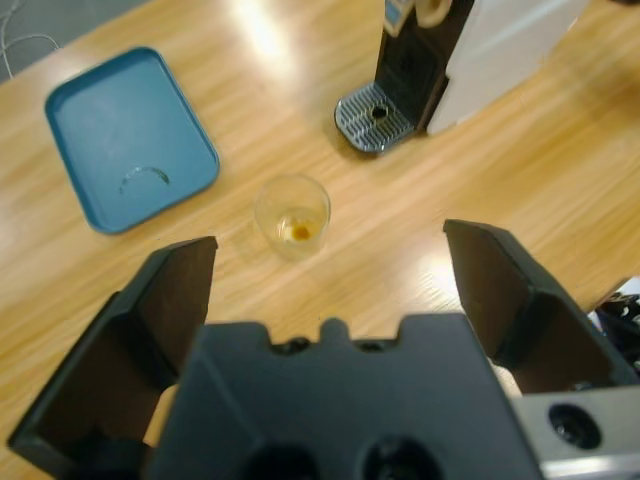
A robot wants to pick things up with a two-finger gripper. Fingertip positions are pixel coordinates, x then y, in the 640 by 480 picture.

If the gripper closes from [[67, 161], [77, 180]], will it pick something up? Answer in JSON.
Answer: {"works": false, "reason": "too_narrow"}

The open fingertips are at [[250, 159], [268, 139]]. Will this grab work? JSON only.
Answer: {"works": false, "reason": "misses"}

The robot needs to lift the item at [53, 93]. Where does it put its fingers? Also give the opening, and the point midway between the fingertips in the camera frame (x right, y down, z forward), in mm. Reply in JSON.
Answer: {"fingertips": [[178, 111], [197, 101]], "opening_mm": 28, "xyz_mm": [-182, -200, 387]}

